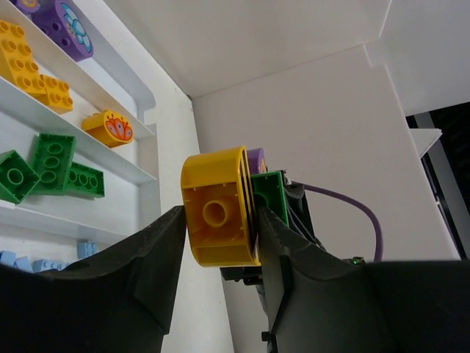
Q: Want the green brick at pixel (85, 179) closer to the image centre? Push it from which side, right or left?
A: left
Q: Which way must the camera pan, left or right, for the purple brick at pixel (57, 20) to arrive at the middle of the frame?
A: left
